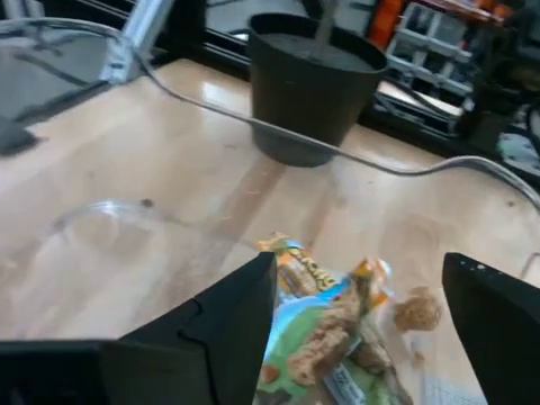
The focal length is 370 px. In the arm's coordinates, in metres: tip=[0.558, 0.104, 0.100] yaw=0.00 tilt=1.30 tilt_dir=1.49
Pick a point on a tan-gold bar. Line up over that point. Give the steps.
Tan-gold bar: pixel (317, 304)
Where the gripper would land: (313, 361)
Error right in the picture ≈ 0.001 m
Error up in the picture ≈ 0.026 m
Picture right, in the arm's axes = (cos(yaw), sin(yaw)) = (cos(0.00), sin(0.00)) = (1.000, 0.000)
Picture up, in the arm's axes = (-sin(yaw), cos(yaw)) = (0.000, 1.000)
Move = error right * picture right + error up * picture up = 0.001 * (1.000, 0.000) + 0.026 * (0.000, 1.000) = (0.001, 0.026) m
Target = tip + move = (0.558, 0.104) + (0.001, 0.026) = (0.559, 0.130) m
Distance to move = sqrt(0.001^2 + 0.026^2) = 0.026 m
Lined up before the move (within 0.02 m)? 0.026 >= 0.02, so no
